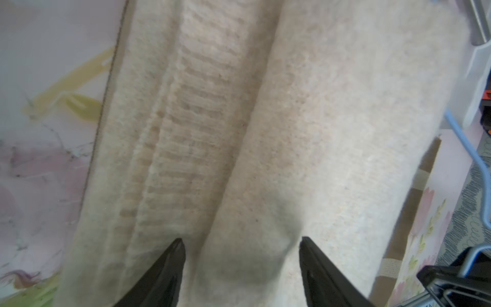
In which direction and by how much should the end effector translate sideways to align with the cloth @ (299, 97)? 0.026 m to the right
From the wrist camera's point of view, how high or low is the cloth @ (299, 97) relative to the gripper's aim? 0.073 m up
